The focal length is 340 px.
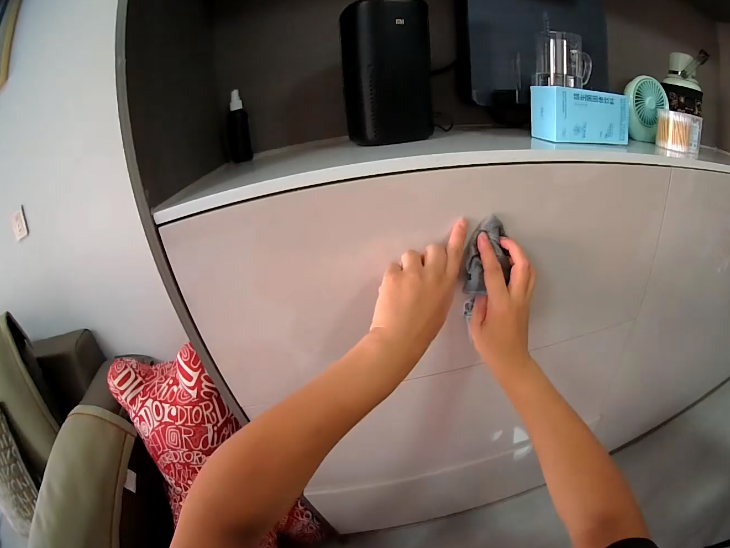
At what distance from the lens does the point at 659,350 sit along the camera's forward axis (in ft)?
2.002

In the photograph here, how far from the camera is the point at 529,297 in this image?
1.181 feet

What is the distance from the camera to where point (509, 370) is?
13.74 inches

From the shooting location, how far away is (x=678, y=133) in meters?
0.379

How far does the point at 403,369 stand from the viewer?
0.987 feet

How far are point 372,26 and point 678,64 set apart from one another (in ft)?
2.180

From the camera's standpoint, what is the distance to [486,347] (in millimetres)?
368

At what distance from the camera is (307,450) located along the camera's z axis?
0.826 ft

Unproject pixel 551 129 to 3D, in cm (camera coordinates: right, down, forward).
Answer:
(24.0, -20.1, 38.0)

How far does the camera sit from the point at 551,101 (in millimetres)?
359

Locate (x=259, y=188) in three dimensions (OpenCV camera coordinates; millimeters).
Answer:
(-104, -81, 312)

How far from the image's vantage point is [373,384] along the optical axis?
0.923 feet

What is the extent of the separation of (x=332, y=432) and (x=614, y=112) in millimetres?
542

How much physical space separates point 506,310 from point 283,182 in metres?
0.266

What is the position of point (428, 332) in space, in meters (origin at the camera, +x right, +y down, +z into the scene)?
(0.060, 0.055, 0.316)
